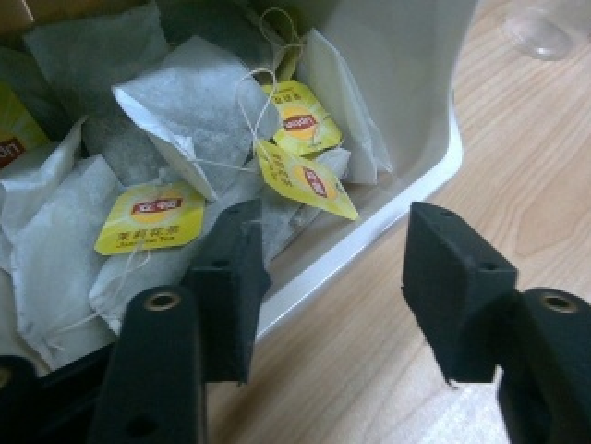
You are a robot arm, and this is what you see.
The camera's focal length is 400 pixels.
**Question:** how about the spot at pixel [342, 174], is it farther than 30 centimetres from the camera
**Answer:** no

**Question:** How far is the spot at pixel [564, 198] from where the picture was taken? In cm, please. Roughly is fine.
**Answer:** The camera is 20 centimetres from the spot at pixel [564, 198].

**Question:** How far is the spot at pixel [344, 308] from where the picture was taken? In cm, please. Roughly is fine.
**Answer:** Somewhere near 16 centimetres.

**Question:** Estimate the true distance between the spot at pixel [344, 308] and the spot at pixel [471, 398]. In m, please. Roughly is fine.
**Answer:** roughly 0.06 metres

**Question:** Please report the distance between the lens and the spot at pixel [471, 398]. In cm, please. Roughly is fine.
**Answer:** It's about 15 centimetres away.

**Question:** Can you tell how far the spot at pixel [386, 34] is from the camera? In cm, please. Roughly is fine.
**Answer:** The spot at pixel [386, 34] sits about 13 centimetres away.

